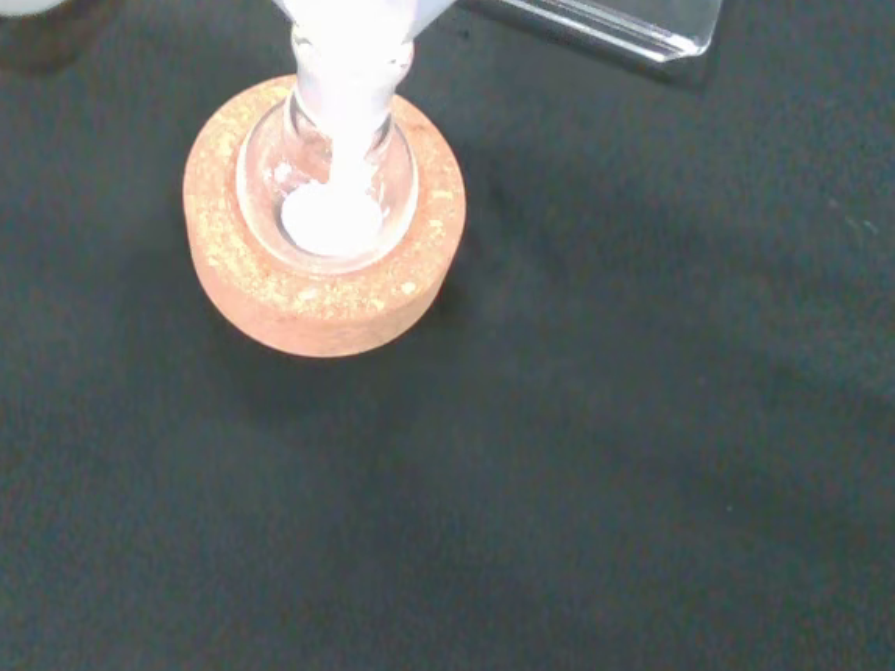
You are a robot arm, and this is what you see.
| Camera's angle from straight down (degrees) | 25° |
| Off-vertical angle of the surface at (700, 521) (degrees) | 90° |
